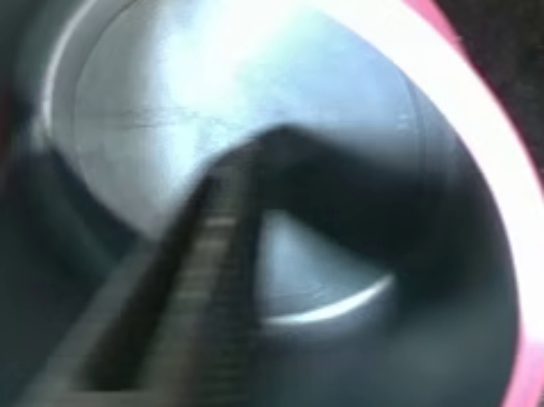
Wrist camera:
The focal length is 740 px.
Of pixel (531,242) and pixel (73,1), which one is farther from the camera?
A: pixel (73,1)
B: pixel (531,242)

A

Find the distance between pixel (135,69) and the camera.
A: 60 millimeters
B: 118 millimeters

B

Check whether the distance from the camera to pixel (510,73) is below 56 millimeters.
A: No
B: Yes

A

